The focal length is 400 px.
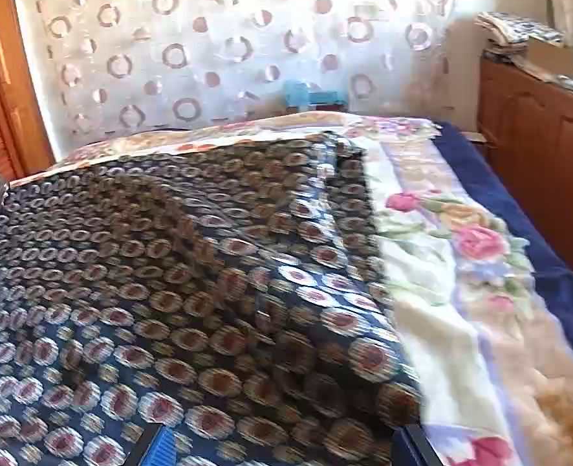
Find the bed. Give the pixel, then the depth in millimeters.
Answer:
(473, 340), 477 millimeters

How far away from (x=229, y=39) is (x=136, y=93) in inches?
21.94

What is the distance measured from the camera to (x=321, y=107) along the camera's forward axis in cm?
184.3

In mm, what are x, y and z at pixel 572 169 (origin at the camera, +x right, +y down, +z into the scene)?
(939, -273, 1089)

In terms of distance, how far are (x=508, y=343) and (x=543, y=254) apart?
0.895 feet

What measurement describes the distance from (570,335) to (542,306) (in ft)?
0.229

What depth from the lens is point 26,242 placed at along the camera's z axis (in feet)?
0.945

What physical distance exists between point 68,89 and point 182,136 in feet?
3.594

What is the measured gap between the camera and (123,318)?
197mm

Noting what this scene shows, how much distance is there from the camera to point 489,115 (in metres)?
1.711

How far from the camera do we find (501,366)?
1.432 feet

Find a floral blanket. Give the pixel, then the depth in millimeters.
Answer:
(453, 249), 672 millimeters

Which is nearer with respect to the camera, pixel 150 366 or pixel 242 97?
pixel 150 366

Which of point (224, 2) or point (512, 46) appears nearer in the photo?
point (512, 46)

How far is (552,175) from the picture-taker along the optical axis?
121.6 centimetres

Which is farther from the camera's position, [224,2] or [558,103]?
[224,2]

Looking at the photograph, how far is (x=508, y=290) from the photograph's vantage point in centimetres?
56.1

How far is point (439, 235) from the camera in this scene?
712 millimetres

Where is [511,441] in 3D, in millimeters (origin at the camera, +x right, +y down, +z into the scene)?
(251, 213, 345)
